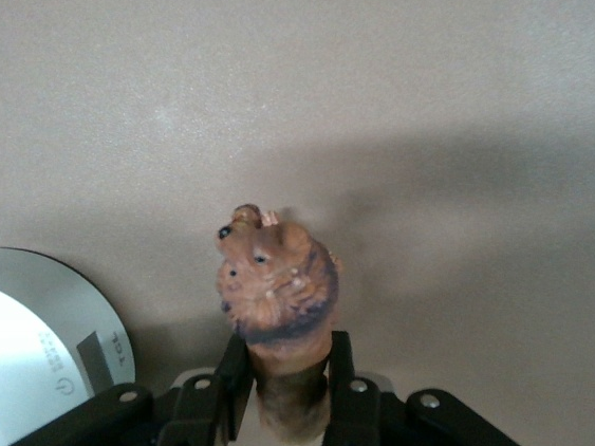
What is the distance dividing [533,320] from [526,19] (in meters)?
0.131

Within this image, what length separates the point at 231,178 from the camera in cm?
18.2

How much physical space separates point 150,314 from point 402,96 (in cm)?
15.2

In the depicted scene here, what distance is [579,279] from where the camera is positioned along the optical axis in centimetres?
17.8

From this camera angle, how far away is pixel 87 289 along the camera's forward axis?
192 millimetres

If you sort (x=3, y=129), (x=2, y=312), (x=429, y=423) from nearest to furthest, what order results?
1. (x=429, y=423)
2. (x=2, y=312)
3. (x=3, y=129)

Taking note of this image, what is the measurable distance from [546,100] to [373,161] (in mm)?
77

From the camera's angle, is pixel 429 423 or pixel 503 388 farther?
pixel 503 388

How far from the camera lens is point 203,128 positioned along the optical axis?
7.05 inches

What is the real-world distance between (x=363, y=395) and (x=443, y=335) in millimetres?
89

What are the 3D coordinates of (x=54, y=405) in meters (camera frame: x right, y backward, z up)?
(-0.098, -0.171, -0.074)

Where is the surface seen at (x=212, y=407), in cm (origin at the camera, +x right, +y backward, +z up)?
(-2.2, -11.0, -4.9)

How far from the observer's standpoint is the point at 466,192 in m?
0.175

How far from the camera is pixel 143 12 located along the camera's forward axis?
0.564 feet

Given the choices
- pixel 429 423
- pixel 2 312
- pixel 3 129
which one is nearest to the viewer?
pixel 429 423

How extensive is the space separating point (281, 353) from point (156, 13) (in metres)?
0.146

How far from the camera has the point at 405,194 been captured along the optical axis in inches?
6.99

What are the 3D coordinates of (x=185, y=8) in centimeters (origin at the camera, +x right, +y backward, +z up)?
(-4.7, -17.1, 8.9)

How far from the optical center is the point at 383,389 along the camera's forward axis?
14.0cm

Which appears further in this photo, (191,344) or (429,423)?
(191,344)

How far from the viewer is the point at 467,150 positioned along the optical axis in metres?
0.172

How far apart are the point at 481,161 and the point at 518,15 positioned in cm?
6.0
